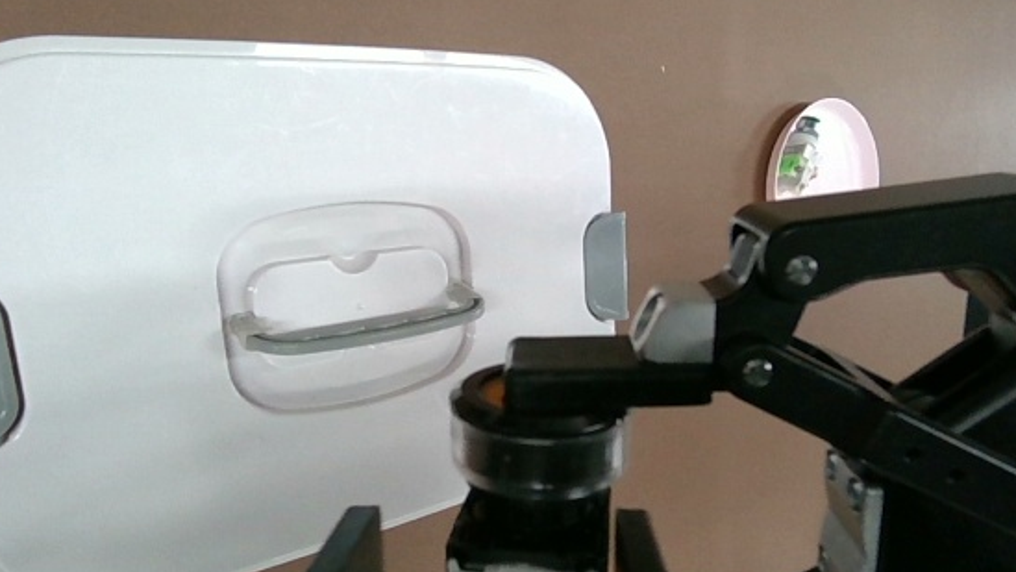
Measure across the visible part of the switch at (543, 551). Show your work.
Real span ≈ 2.8 cm
Edge pixels: (446, 548), (609, 554)
Apparent span = sqrt((609 - 446)^2 + (554 - 548)^2) = 163 px
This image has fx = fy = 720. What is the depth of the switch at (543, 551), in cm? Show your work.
Distance from the camera = focal length * real span / apparent span = 720 * 2.8 / 163 = 12.4 cm
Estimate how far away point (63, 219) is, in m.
0.273
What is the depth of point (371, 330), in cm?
31.5
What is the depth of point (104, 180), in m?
0.279
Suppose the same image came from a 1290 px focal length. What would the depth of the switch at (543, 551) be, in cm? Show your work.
Distance from the camera = focal length * real span / apparent span = 1290 * 2.8 / 163 = 22.2 cm
